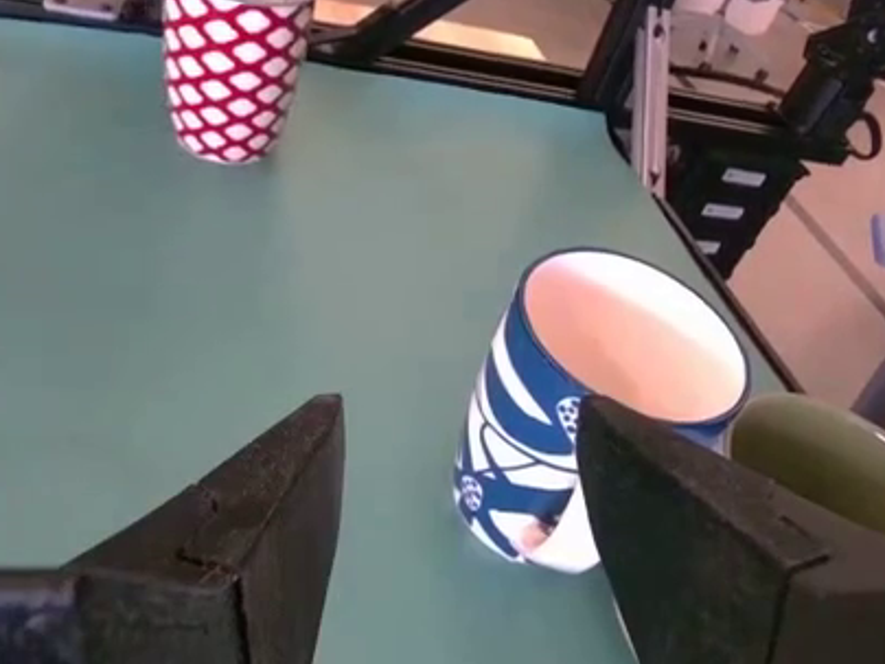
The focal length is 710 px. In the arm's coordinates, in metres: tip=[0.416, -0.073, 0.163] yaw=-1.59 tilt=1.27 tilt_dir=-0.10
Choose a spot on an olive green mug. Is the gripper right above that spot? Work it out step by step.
Olive green mug: at (853, 491)
Going straight down, the gripper lands: below the image
Gap right in the image ≈ 0.186 m
Gap up in the image ≈ 0.088 m
Image right, in the arm's axes = (cos(yaw), sin(yaw)) = (cos(-1.59), sin(-1.59)) = (-0.019, -1.000)
Image up, in the arm's axes = (-sin(yaw), cos(yaw)) = (1.000, -0.019)
Move = gap right · image right + gap up · image up = 0.186 · (-0.019, -1.000) + 0.088 · (1.000, -0.019) = (0.084, -0.188) m
Target = tip + move = (0.416, -0.073) + (0.084, -0.188) = (0.500, -0.261) m
Length of the move = √(0.084² + (-0.188)²) = 0.206 m
Lined up (within 0.02 m)? 0.206 ≥ 0.02, so no
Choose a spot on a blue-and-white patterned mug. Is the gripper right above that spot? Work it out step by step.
Blue-and-white patterned mug: at (520, 402)
Going straight down, the gripper lands: below the image
Gap right in the image ≈ 0.050 m
Gap up in the image ≈ 0.089 m
Image right, in the arm's axes = (cos(yaw), sin(yaw)) = (cos(-1.59), sin(-1.59)) = (-0.019, -1.000)
Image up, in the arm's axes = (-sin(yaw), cos(yaw)) = (1.000, -0.019)
Move = gap right · image right + gap up · image up = 0.050 · (-0.019, -1.000) + 0.089 · (1.000, -0.019) = (0.088, -0.052) m
Target = tip + move = (0.416, -0.073) + (0.088, -0.052) = (0.504, -0.125) m
Length of the move = √(0.088² + (-0.052)²) = 0.102 m
Lined up (within 0.02 m)? 0.102 ≥ 0.02, so no
